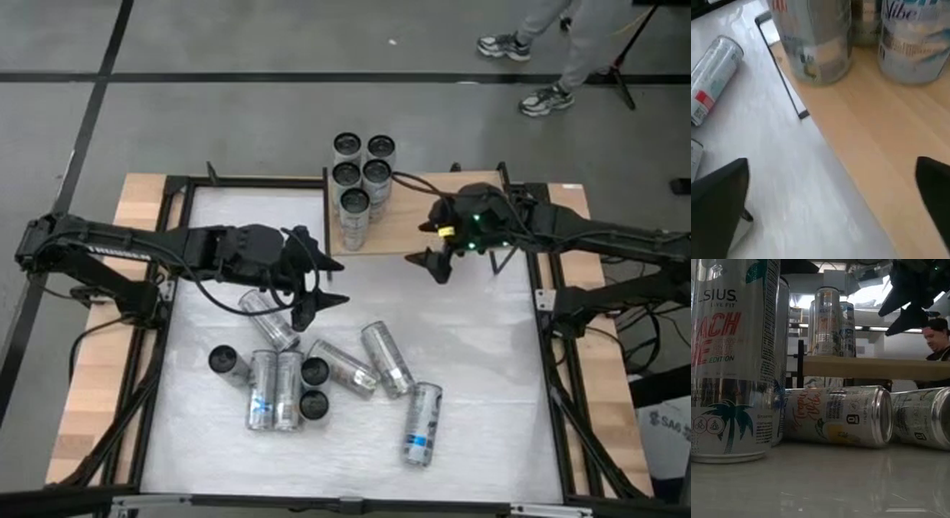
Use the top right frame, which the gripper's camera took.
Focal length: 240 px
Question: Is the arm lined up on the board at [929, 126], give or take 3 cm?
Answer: No.

